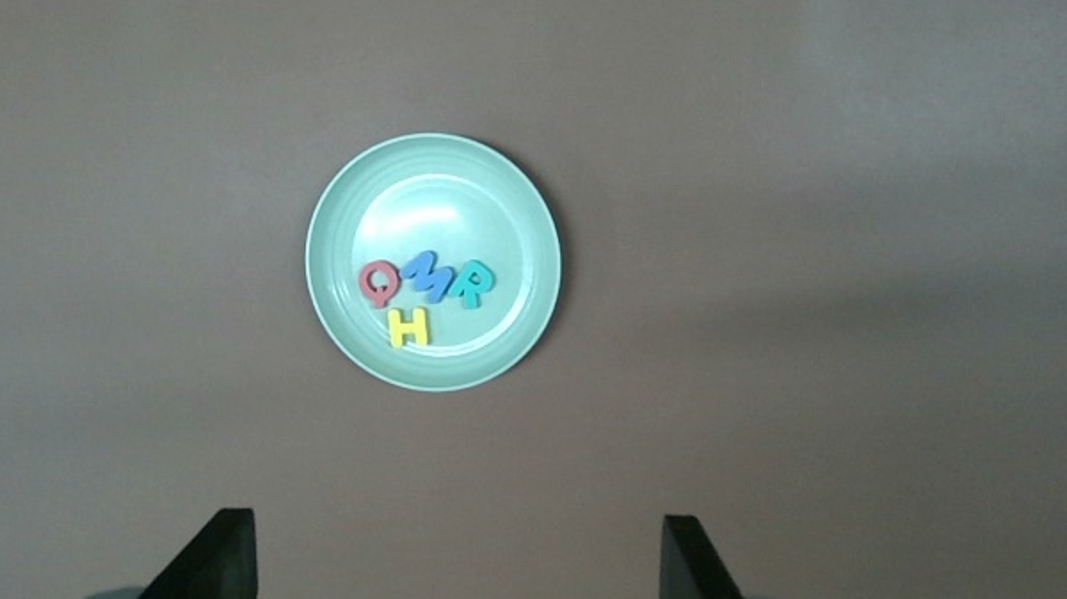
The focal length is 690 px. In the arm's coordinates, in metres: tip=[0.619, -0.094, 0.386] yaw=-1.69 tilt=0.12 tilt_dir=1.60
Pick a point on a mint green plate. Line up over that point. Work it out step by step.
Mint green plate: pixel (420, 192)
Where the gripper would land: (545, 318)
Offset right in the picture ≈ -0.098 m
Offset up in the picture ≈ 0.098 m
Picture right, in the arm's axes = (cos(yaw), sin(yaw)) = (cos(-1.69), sin(-1.69)) = (-0.119, -0.993)
Picture up, in the arm's axes = (-sin(yaw), cos(yaw)) = (0.993, -0.119)
Move = offset right × picture right + offset up × picture up = -0.098 × (-0.119, -0.993) + 0.098 × (0.993, -0.119) = (0.109, 0.086) m
Goal = tip + move = (0.619, -0.094) + (0.109, 0.086) = (0.728, -0.008) m
Distance to move = √(0.109² + 0.086²) = 0.139 m
Already lined up (within 0.02 m)? 0.139 ≥ 0.02, so no
